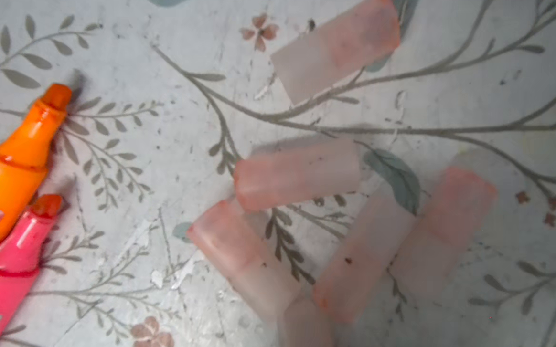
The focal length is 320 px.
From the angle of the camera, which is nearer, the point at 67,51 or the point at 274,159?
the point at 274,159

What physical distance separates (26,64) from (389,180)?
0.124 m

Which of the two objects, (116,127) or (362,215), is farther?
(116,127)

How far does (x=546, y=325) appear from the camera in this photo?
0.089 meters

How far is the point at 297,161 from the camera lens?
0.095 meters

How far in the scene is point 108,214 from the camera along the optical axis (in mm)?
115

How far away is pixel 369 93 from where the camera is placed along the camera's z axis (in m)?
0.098

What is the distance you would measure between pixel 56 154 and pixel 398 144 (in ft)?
0.369

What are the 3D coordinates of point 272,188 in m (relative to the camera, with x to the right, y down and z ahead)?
(-0.001, 0.004, 0.094)

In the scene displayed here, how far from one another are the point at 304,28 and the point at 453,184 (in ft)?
0.211

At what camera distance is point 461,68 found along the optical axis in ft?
0.305

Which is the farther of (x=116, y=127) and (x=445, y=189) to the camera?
(x=116, y=127)

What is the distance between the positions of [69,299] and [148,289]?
28 millimetres

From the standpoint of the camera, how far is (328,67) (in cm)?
9.3

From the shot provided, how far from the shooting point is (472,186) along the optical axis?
0.088 m

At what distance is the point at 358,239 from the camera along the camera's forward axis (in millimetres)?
92

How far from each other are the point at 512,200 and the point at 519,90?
31 mm

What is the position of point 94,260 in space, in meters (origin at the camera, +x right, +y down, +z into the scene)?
(-0.061, 0.028, 0.117)

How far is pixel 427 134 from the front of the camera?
0.312 ft

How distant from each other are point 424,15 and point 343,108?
0.117 feet

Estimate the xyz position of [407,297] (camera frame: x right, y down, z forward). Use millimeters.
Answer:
(42, 37, 97)
